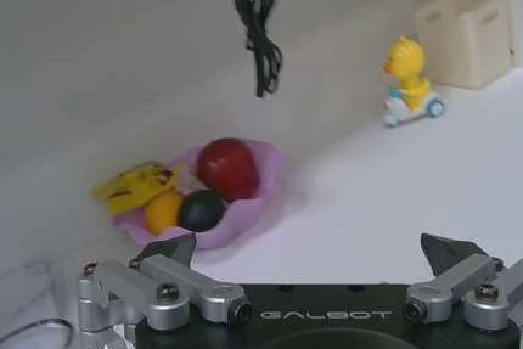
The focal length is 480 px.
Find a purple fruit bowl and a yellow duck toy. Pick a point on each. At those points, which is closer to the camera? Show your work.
Purple fruit bowl: at (245, 212), depth ≈ 52.4 cm
Yellow duck toy: at (411, 100), depth ≈ 68.1 cm
Depths: 52.4 < 68.1
Closer to the camera: purple fruit bowl
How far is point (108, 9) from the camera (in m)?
0.598
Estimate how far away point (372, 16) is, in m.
0.836
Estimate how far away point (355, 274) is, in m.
0.450
